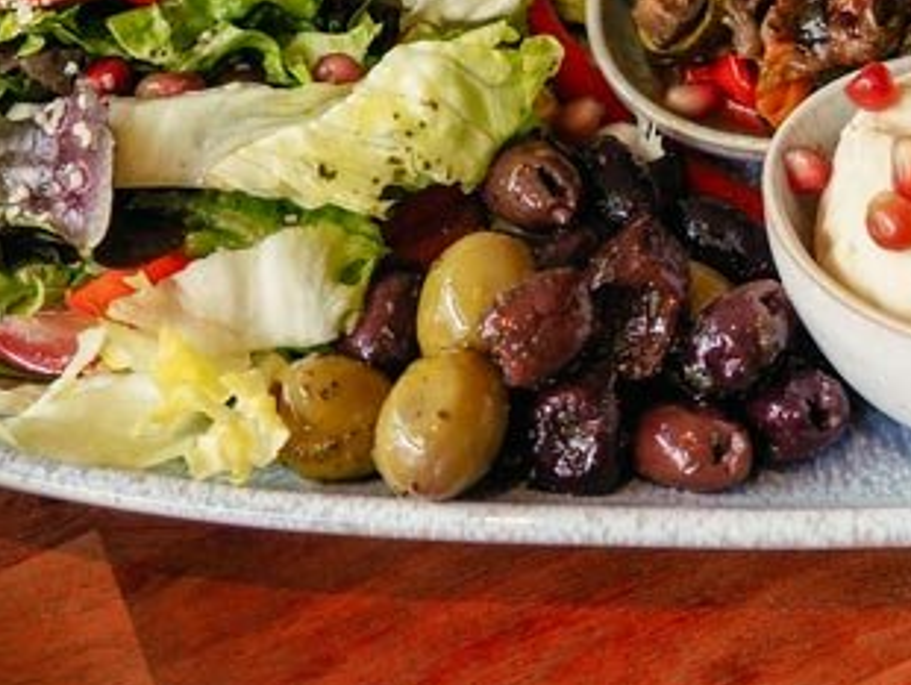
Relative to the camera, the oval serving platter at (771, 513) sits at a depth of 49.3 centimetres.
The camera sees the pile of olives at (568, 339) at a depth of 50.8 centimetres.
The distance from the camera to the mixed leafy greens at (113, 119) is 54.9 centimetres.
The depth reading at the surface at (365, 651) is 49.8 centimetres.
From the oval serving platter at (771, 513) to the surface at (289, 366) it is 9.1 centimetres.
